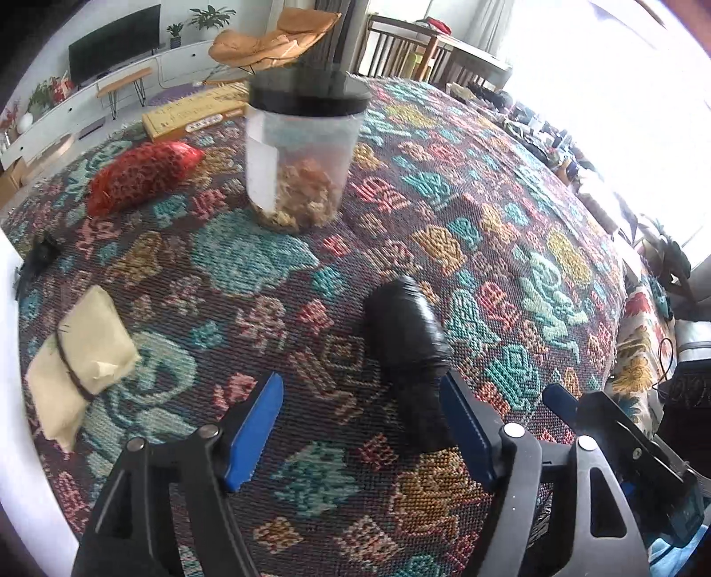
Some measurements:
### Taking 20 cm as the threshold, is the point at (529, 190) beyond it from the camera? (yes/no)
Yes

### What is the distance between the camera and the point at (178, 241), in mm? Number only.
198

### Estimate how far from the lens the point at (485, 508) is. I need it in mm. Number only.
153

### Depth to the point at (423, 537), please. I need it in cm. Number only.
13.7

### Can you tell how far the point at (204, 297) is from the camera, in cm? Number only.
18.3

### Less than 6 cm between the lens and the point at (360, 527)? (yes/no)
No

